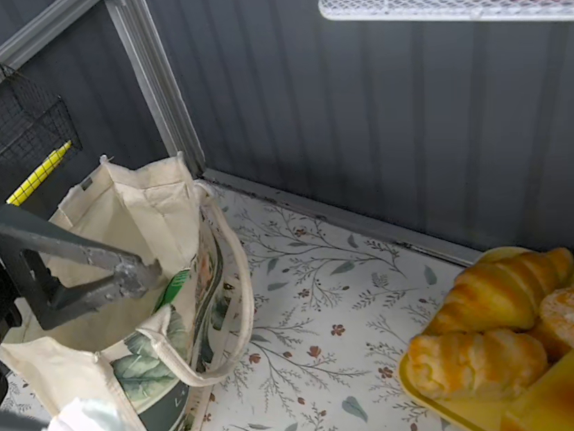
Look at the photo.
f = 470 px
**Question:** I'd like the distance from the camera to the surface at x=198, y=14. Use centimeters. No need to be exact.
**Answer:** approximately 71 cm

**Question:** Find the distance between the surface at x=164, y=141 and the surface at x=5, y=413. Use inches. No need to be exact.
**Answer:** approximately 32 in

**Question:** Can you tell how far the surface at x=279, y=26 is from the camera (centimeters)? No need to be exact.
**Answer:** approximately 65 cm

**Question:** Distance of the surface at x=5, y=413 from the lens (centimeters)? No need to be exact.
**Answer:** approximately 12 cm

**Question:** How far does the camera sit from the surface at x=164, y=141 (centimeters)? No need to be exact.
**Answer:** approximately 90 cm

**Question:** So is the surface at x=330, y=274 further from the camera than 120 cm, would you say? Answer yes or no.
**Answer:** no

